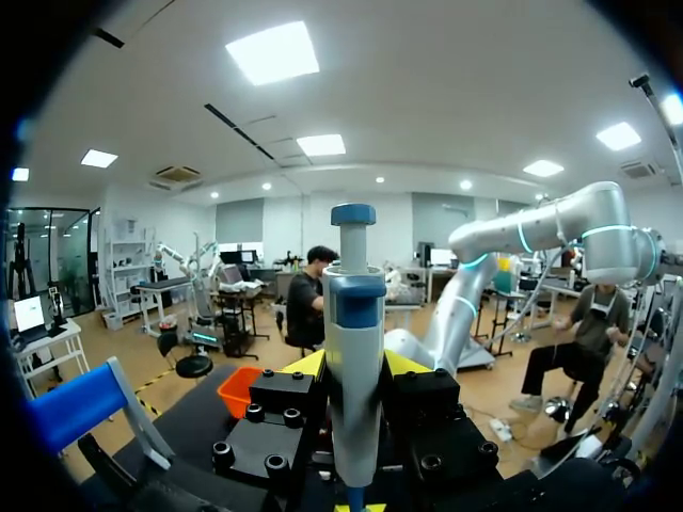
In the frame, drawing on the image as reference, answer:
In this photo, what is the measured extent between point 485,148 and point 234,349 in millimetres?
4191

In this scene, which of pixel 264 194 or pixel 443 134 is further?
pixel 264 194

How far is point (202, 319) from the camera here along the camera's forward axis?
2291mm

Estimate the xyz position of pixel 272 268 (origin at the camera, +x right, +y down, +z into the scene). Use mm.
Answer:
(-1920, 30, 5220)

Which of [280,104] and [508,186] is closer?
[280,104]

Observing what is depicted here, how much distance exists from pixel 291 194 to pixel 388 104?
382.0cm

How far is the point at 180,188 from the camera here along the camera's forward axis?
3.558 meters

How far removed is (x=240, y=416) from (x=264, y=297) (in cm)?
498.6

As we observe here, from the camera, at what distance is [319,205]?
5203 millimetres

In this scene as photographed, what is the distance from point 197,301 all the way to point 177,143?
6.886ft

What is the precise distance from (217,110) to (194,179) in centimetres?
241.7

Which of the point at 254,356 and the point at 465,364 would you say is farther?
the point at 254,356

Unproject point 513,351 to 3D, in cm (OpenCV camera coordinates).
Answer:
(193.2, 101.3, 207.6)

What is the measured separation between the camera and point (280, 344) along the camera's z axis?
103.36 inches

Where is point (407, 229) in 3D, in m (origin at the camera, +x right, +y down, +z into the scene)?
(1.301, -0.888, 5.267)

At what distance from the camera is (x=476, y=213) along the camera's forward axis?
512.2 centimetres

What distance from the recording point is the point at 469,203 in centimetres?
510.2

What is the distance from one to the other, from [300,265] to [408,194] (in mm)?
3016

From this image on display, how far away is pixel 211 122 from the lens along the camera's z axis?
5.751 feet

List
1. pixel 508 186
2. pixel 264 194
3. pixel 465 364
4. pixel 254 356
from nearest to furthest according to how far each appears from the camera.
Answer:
pixel 465 364, pixel 254 356, pixel 508 186, pixel 264 194

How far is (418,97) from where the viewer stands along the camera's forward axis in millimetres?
1657

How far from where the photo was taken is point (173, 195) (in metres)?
3.616

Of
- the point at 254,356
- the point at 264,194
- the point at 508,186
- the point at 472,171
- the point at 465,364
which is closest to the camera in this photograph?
the point at 465,364
